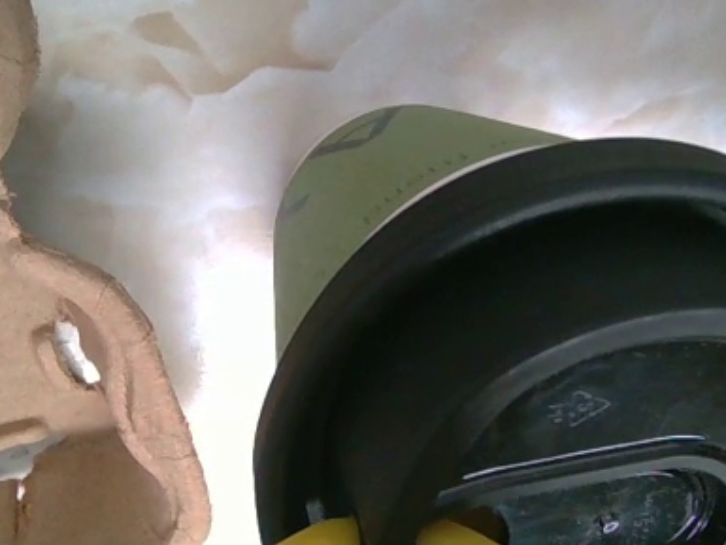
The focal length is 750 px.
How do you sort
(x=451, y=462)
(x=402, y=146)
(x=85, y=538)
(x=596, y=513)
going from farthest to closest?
1. (x=85, y=538)
2. (x=402, y=146)
3. (x=596, y=513)
4. (x=451, y=462)

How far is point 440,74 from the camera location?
18.8 cm

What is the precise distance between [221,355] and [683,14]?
0.507 ft

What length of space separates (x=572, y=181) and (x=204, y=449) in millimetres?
165

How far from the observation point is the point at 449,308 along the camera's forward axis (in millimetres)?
82

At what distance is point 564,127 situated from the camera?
0.201 metres

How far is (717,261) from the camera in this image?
8.1cm

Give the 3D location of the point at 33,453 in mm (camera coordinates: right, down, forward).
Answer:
(-91, 50, 204)

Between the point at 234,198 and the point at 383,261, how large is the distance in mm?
115

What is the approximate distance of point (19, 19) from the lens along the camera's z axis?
126 millimetres

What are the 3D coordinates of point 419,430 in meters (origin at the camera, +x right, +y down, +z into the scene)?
(0.006, 0.016, 0.076)

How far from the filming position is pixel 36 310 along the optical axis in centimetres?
18.8

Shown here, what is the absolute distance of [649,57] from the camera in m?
0.198

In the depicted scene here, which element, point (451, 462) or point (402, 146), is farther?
point (402, 146)

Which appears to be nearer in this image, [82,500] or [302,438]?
[302,438]

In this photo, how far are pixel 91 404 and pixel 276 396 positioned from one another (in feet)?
0.428

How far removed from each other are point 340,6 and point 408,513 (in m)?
0.134

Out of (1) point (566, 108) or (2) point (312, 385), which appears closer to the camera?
(2) point (312, 385)

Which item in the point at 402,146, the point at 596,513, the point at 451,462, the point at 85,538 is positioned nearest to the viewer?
the point at 451,462

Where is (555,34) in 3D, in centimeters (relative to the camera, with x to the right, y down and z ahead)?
(5.0, -6.1, 19.0)

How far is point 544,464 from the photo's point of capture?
3.32 inches

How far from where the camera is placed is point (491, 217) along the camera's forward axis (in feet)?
0.262
